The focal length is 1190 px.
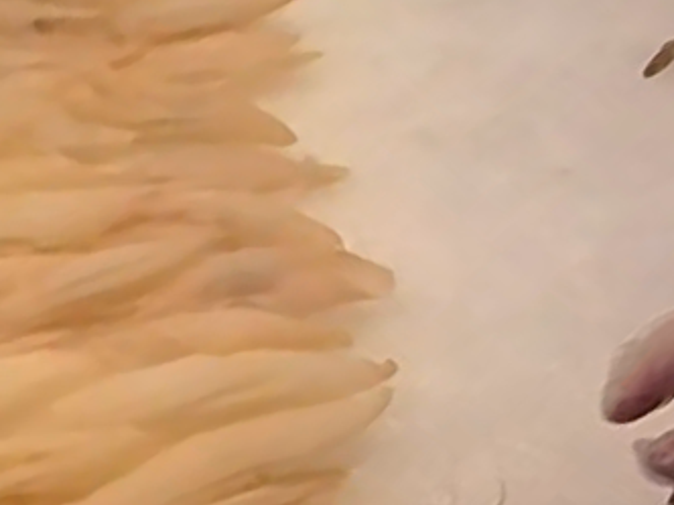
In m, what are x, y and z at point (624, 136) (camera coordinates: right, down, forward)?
(0.154, -0.062, 0.629)

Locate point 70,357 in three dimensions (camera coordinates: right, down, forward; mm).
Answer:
(-110, 44, 503)

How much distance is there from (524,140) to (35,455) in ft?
0.958

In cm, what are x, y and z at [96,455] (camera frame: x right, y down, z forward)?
(-9.5, 8.0, 47.9)

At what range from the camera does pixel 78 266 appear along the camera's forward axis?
20.66 inches

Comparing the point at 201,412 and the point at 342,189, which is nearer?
the point at 201,412

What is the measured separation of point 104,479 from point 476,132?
265 mm

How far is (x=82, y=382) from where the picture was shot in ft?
1.641

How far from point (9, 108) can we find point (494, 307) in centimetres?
24.9

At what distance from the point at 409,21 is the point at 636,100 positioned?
13.5cm

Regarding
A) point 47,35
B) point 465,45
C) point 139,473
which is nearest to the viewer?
point 139,473

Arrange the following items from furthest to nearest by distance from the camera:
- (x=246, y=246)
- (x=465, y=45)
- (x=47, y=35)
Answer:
(x=465, y=45) > (x=47, y=35) > (x=246, y=246)

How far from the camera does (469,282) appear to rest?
560 mm

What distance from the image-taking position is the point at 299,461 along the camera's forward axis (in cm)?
49.2

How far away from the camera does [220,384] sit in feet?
1.634

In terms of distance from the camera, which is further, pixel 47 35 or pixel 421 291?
pixel 47 35

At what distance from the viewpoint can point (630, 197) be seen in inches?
23.80

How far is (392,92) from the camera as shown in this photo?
632mm

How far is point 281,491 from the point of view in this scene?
18.92 inches

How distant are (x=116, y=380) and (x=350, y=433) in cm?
9.8

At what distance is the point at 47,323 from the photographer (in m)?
0.509

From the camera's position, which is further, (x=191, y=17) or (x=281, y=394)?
(x=191, y=17)
